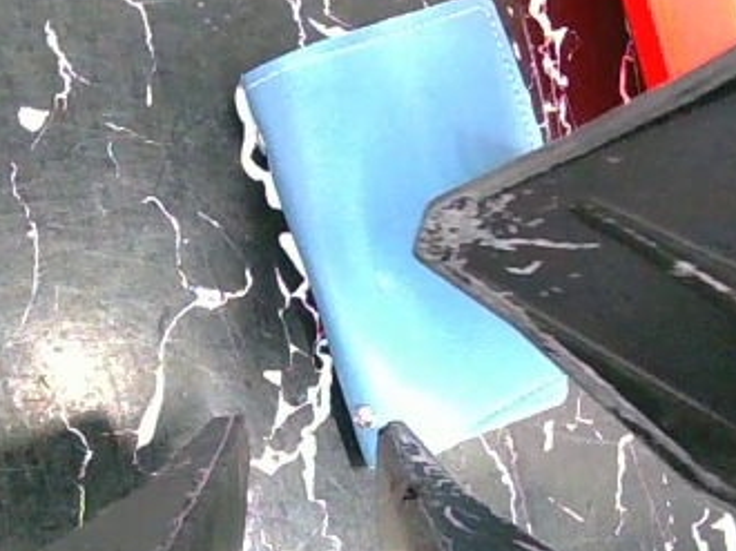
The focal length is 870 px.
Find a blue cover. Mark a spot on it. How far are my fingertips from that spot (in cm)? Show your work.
Where the fingertips would meet: pixel (308, 442), depth ≈ 14.9 cm
Blue cover: pixel (378, 119), depth ≈ 21.4 cm
Forward = object depth - fingertip depth = 21.4 - 14.9 = 6.5 cm
Right of the fingertips ≈ 1.6 cm
Down from the fingertips ≈ -7.1 cm
Straight-line distance = √(forward² + right² + down²) = √(6.5² + 1.6² + (-7.1)²) = 9.8 cm
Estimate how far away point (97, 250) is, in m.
0.201
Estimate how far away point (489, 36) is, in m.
0.228
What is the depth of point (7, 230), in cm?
19.4
